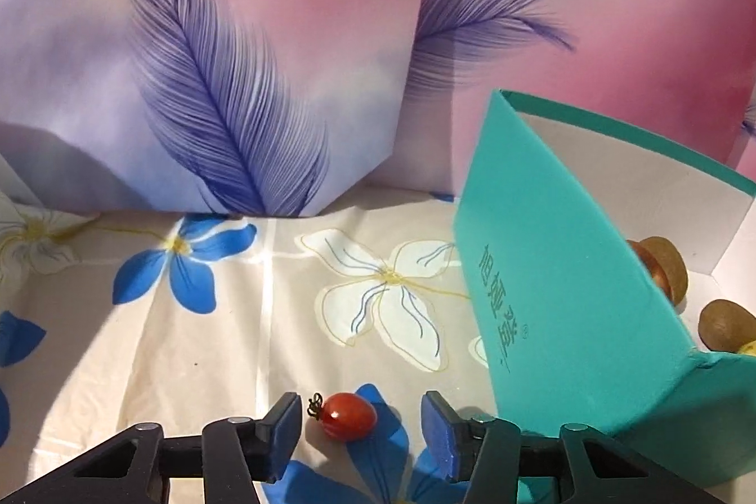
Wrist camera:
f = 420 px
Quick one: is the small cherry tomato at column 345, row 415 under 6.2 cm wide? True or false?
True.

Could you estimate how far the teal box is from the camera?
11.9 cm.

From where this photo was taken, how far away is the small cherry tomato at column 345, row 415?
16.0 cm.

